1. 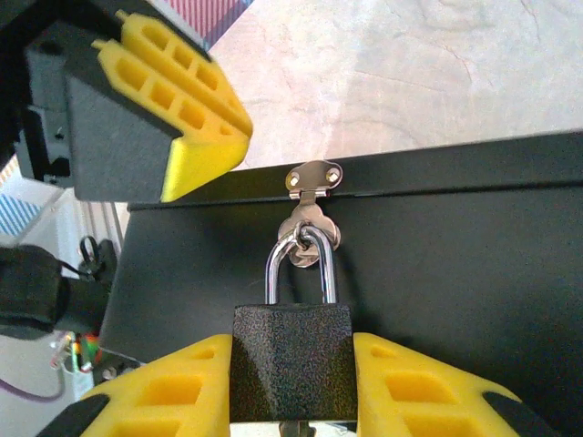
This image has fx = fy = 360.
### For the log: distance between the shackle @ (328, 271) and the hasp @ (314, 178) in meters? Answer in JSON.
{"estimate_m": 0.042}

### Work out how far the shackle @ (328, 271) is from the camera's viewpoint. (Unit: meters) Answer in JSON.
{"estimate_m": 0.097}

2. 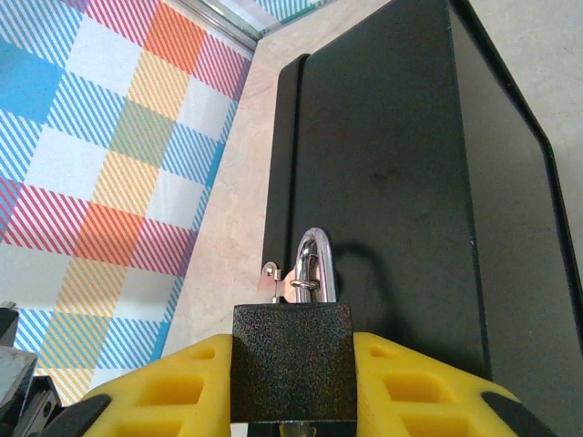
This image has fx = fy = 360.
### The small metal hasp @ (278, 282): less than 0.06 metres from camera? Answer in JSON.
{"estimate": false}

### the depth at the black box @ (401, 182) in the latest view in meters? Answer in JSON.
{"estimate_m": 0.112}

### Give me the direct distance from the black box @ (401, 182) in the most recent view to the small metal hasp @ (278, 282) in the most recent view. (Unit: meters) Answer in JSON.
{"estimate_m": 0.060}

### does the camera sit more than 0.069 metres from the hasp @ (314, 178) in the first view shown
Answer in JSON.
{"estimate": true}

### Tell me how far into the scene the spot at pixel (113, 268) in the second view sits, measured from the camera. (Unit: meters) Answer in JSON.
{"estimate_m": 0.587}

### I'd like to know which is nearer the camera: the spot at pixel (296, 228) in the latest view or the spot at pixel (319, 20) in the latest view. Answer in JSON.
{"estimate": "spot at pixel (296, 228) in the latest view"}

